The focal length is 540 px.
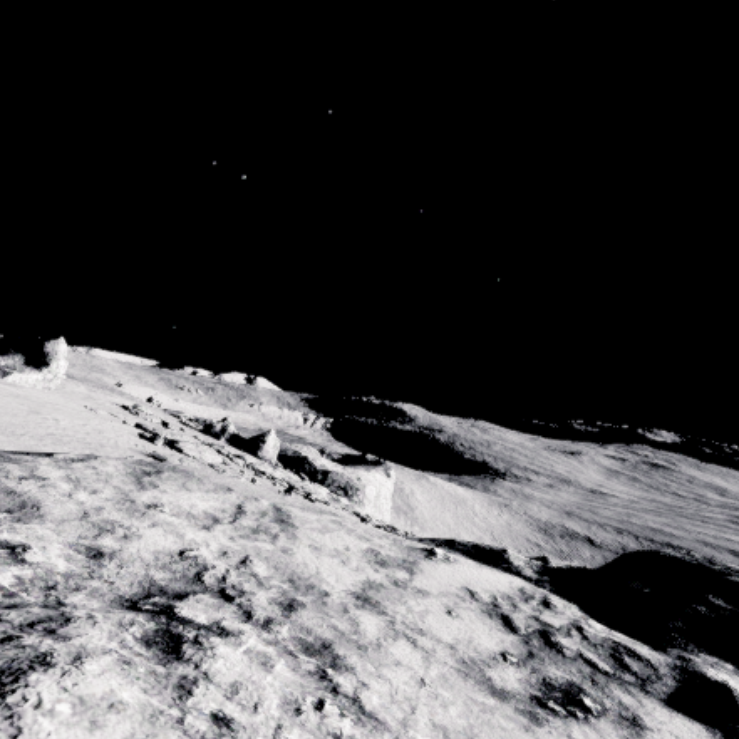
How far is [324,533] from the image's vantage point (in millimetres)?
10116

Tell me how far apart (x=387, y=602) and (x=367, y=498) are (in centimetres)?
4440

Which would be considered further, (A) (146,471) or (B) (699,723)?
(A) (146,471)

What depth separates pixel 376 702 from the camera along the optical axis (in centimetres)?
514

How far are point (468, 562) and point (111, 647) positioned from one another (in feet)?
28.4

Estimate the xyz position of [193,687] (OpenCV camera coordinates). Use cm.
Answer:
(-142, 260, 424)

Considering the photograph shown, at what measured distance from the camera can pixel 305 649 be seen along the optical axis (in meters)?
5.76

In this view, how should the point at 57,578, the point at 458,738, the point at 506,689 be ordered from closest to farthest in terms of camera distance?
the point at 458,738 < the point at 57,578 < the point at 506,689

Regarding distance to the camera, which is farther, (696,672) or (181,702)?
(696,672)

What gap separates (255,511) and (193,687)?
6.14 m

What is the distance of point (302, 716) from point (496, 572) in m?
7.75

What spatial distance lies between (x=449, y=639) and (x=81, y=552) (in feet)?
16.2

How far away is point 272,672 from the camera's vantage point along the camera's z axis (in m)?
4.90

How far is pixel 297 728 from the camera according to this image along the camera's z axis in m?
4.27

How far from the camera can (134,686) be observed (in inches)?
155

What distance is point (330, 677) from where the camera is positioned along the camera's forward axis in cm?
529

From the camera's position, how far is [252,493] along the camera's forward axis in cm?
1147

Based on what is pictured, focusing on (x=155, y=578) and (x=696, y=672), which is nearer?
(x=155, y=578)

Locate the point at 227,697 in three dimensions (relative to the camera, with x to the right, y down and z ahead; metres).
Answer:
(-1.16, 2.70, 4.27)

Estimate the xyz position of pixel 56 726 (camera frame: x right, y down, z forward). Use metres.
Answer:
(-1.92, 2.21, 3.22)

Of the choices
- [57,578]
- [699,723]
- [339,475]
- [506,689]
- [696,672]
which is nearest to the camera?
[57,578]

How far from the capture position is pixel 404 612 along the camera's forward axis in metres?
7.64

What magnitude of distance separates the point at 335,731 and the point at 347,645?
179cm
